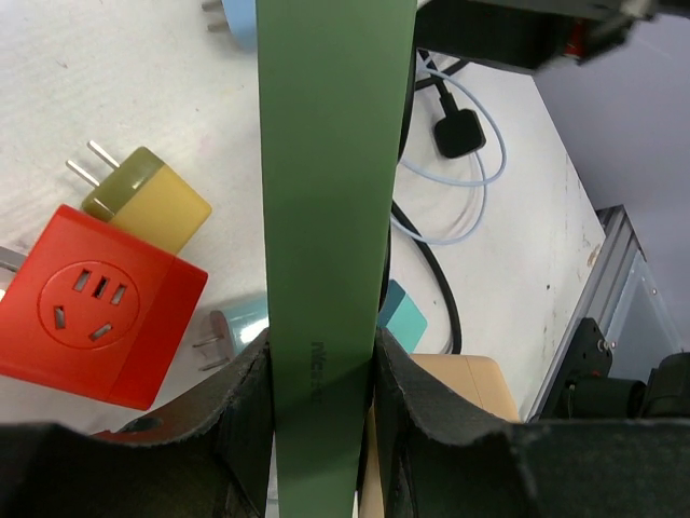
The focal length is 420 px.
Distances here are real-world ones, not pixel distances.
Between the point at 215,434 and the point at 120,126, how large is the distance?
0.200 meters

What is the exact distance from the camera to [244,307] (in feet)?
0.713

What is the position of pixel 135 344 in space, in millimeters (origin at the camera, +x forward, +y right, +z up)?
(155, -80, -30)

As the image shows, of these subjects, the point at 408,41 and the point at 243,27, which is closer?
the point at 408,41

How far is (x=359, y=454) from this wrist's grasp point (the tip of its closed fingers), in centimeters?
4.2

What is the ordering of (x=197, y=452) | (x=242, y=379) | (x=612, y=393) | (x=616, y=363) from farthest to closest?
1. (x=616, y=363)
2. (x=612, y=393)
3. (x=242, y=379)
4. (x=197, y=452)

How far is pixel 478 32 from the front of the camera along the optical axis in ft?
0.760

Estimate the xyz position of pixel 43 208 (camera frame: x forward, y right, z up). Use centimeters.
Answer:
(19.1, -14.1, 2.5)

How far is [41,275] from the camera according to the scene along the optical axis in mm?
140

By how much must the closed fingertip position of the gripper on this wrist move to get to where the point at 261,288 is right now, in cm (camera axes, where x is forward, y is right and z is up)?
(10.2, -4.6, 0.9)

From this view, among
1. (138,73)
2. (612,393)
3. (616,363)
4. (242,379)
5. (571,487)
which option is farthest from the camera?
(616,363)

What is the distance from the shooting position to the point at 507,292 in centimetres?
40.1

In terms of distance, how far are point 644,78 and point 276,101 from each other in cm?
54.5

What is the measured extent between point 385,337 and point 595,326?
0.444 meters

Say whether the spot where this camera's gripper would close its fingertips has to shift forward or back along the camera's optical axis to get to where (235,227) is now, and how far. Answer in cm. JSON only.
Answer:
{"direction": "forward", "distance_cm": 9.7}

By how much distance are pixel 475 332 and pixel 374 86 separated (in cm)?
31.7

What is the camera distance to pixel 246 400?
0.088 meters

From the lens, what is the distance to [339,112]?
8.4 cm

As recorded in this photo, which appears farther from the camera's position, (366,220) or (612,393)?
(612,393)

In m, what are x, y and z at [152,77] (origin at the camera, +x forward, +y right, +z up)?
(0.226, -0.108, 0.101)

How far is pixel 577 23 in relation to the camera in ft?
0.585

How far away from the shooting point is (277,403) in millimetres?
123

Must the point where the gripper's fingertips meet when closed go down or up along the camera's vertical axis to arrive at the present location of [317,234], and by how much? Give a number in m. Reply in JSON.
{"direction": "up", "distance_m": 0.031}

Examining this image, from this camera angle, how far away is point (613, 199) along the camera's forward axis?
57.4cm

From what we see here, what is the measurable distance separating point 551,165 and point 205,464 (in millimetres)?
510

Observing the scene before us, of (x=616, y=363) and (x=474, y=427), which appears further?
(x=616, y=363)

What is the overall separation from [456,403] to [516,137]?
1.392 ft
